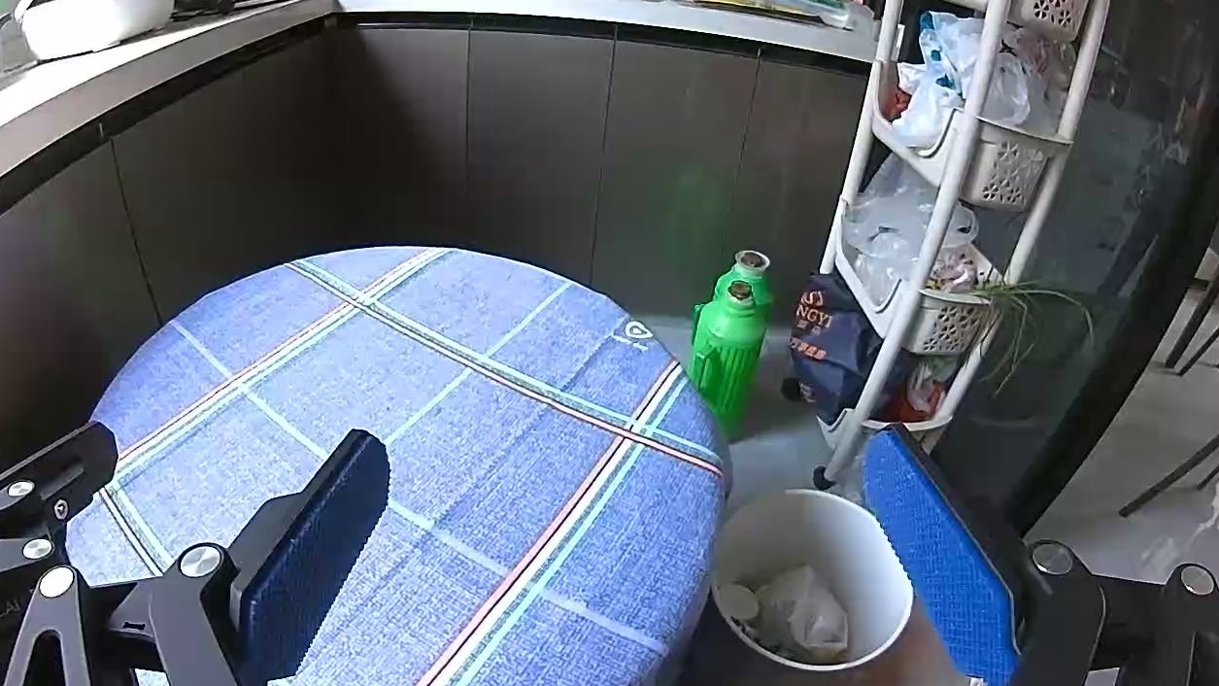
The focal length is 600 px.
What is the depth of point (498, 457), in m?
0.434
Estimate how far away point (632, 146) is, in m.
1.273
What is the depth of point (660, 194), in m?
1.329
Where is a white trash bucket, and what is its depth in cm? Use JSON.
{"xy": [783, 531], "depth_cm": 56.3}
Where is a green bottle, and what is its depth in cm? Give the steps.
Pixel: (729, 325)
Opposite edges: (692, 349), (758, 362)
Size in pixels = √((758 - 692)² + (362 - 349)²) = 67 px
True size ≈ 12.9 cm
Distance = focal length · true size / size in pixels = 600 · 12.9 / 67 = 115.5 cm
